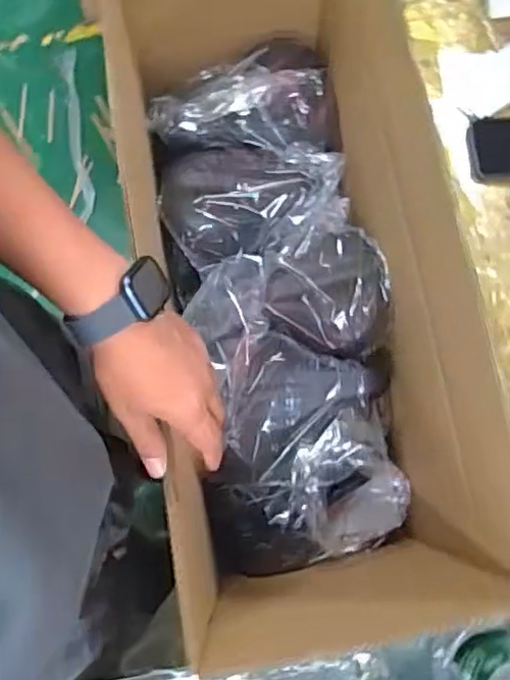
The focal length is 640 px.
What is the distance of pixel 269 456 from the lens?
834mm

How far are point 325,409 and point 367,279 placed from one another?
18.2 centimetres

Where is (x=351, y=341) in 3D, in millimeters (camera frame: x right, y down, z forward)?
(127, 0, 844)

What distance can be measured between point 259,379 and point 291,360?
0.159 feet

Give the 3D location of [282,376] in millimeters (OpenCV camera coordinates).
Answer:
(35, 47, 833)

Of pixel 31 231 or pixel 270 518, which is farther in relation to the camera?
pixel 270 518

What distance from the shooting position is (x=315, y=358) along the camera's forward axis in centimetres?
84.0

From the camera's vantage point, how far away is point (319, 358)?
0.842 meters

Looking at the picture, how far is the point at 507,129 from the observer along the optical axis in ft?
2.460

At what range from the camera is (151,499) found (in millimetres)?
1383

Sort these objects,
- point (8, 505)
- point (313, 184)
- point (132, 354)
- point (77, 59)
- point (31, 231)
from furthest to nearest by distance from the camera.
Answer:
point (77, 59) > point (313, 184) > point (132, 354) > point (31, 231) > point (8, 505)

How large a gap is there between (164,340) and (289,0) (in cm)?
67.6

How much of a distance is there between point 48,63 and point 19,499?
1.623m

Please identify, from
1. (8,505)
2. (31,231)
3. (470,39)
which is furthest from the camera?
(470,39)

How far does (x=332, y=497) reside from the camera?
3.079 ft

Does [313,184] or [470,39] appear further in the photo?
[313,184]

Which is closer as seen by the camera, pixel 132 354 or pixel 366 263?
pixel 132 354

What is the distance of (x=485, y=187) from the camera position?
743 millimetres

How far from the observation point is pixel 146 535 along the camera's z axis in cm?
141.6

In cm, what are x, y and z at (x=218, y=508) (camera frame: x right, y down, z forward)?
(-4.9, 22.7, 88.2)

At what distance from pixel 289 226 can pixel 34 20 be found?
1.297 m

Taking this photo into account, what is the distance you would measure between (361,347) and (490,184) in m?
0.259

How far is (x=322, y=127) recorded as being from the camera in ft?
3.051
